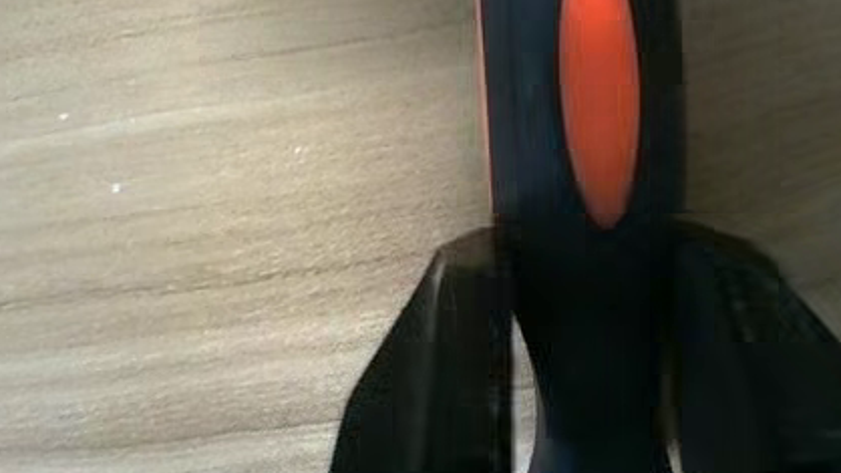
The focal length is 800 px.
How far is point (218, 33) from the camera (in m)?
0.12
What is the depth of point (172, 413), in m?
0.13
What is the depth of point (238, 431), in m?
0.13
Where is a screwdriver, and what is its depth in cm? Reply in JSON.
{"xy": [580, 172], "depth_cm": 9.0}
